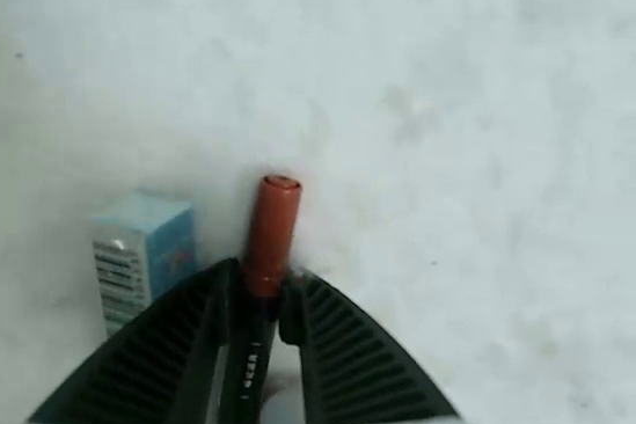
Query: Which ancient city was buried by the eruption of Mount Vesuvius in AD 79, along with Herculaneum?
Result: Pompeii was buried by that eruption.
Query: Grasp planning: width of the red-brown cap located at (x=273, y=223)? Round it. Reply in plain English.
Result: Best guess: 0.01 meters.
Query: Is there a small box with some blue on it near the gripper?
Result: Yes, there is.
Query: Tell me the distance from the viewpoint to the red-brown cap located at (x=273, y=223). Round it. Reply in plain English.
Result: 0.13 meters from the camera.
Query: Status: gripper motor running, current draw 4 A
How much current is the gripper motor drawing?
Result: The gripper motor is drawing 4 A.
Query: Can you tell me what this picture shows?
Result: A black ribbed gripper is around a dark pen-like object with a red-brown end, beside a small blue and white box on a pale, mottled surface.
